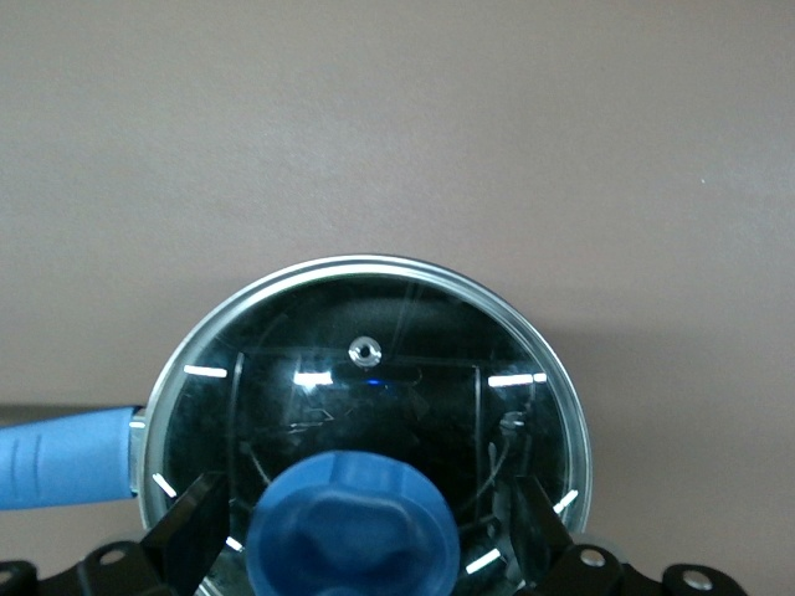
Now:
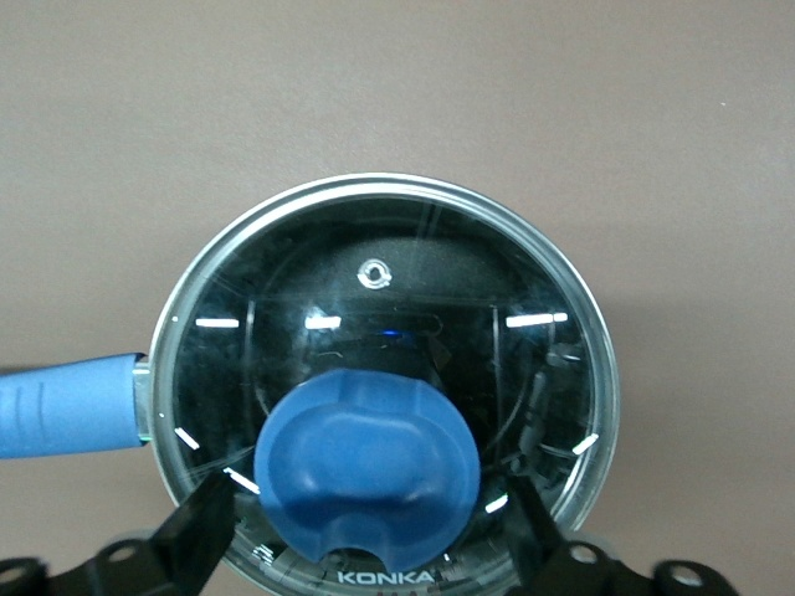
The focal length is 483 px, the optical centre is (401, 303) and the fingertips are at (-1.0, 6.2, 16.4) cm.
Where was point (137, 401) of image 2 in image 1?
[131, 454]
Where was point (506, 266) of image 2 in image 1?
[490, 333]
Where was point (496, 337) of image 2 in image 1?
[477, 392]
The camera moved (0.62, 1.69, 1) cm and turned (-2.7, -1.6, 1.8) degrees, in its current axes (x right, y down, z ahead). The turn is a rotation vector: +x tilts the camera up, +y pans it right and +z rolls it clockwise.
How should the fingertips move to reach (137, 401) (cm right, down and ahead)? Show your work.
Same point in image 1: (131, 454)
Lens distortion: small
Corrected for the turn = (131, 454) rotated by (2.7, 1.6, -1.8) degrees = (156, 435)
Parallax in y = 435 − 401 = 34 px
Pixels from centre = 435 − 303 = 132 px
Depth = (focal length × move down − pixels from centre × move ahead) / parallax = (483 × 1.69 − 132 × 1) / 34 = (816.27 − 132) / 34 = 684.27 / 34 = 20.1 cm
Right of the camera = (x − centre x) × depth / focal length = (137 − 401) × 20.1 / 483 = -11.0 cm
Down from the camera = (y − centre y) × depth / focal length = (401 − 303) × 20.1 / 483 = 4.1 cm
Offset = (right, down, depth) − fingertips = (-11.0, 4.1, 20.1) − (-1.0, 6.2, 16.4) = (-10.0, -2.1, 3.7) cm
Between the fingers? no
